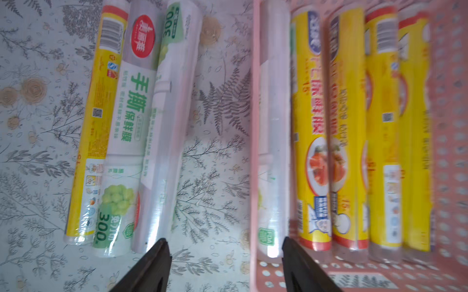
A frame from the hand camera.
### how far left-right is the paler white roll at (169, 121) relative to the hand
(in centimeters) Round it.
That's 8 cm left.

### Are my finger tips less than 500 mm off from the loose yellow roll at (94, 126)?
Yes

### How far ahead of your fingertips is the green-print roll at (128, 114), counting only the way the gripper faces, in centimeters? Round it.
14 cm.

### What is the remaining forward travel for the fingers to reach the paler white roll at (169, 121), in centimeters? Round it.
Estimated 14 cm.

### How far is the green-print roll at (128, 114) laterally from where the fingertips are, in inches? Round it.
My estimate is 5 in left.

